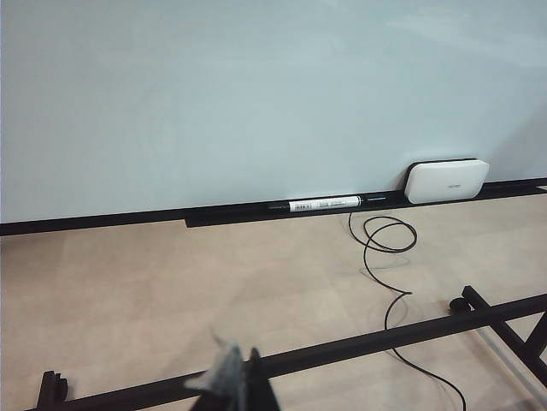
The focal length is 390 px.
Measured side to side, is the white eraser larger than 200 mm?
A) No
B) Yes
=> A) No
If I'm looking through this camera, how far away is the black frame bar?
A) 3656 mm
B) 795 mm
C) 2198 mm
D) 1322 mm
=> B) 795 mm
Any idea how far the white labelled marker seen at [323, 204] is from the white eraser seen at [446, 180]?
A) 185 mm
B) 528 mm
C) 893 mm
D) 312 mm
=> A) 185 mm
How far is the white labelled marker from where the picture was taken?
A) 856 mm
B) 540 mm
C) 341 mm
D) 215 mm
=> B) 540 mm
